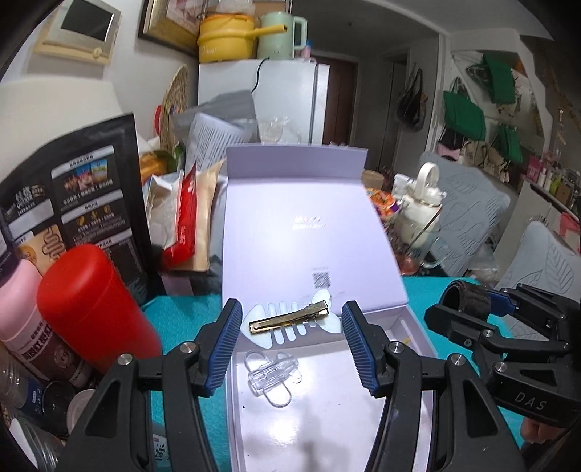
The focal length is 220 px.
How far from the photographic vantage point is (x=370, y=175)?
66.6 centimetres

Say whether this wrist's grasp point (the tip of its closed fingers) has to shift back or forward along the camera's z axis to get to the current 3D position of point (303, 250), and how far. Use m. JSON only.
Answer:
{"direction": "forward", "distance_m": 0.140}

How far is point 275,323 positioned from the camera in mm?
115

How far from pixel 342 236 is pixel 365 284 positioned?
71 millimetres

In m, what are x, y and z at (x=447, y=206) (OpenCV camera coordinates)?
(0.543, -0.135, 0.616)

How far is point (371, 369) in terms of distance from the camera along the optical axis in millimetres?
70

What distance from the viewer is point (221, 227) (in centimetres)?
30.4

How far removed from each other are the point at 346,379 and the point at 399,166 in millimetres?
2340

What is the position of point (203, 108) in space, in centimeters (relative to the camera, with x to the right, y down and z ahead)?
(-17.7, -28.4, 37.4)

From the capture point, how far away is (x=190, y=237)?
260 mm

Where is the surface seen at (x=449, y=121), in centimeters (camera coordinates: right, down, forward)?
(121.1, -94.4, 116.4)

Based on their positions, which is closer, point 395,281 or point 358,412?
point 358,412

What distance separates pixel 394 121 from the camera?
2.245m

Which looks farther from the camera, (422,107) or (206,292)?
(422,107)

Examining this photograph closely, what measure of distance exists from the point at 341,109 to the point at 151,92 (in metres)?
3.431

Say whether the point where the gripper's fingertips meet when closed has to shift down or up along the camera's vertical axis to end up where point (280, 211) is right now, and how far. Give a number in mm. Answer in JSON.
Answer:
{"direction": "up", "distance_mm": 81}

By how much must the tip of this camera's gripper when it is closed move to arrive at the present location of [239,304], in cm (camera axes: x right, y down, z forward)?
(-2.7, -0.2, -1.2)

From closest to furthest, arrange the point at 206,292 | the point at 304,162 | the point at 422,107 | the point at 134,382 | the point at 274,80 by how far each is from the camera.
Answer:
the point at 134,382
the point at 206,292
the point at 304,162
the point at 274,80
the point at 422,107

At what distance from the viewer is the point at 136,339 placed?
7.03 inches

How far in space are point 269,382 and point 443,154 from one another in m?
1.897

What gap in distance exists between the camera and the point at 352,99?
2.979 metres

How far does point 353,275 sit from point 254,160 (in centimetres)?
21.5

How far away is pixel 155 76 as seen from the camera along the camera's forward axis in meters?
0.446

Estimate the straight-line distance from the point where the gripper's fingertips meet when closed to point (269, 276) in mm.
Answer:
119

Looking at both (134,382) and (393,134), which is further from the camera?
(393,134)

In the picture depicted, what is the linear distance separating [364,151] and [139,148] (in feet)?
1.364

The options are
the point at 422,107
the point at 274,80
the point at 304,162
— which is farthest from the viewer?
the point at 422,107
